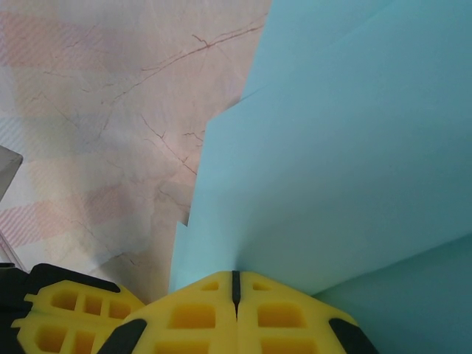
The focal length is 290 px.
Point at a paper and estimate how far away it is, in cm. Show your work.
Location: (344, 181)
Edges: (323, 52), (323, 289)
Apparent size = 289 - 52 = 237 px
Physical size ≈ 5.7 cm
Depth = focal length × physical size / apparent size = 290 × 5.7 / 237 = 7.0 cm
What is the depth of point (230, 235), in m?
0.094
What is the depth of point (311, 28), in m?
0.063
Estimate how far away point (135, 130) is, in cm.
12.2
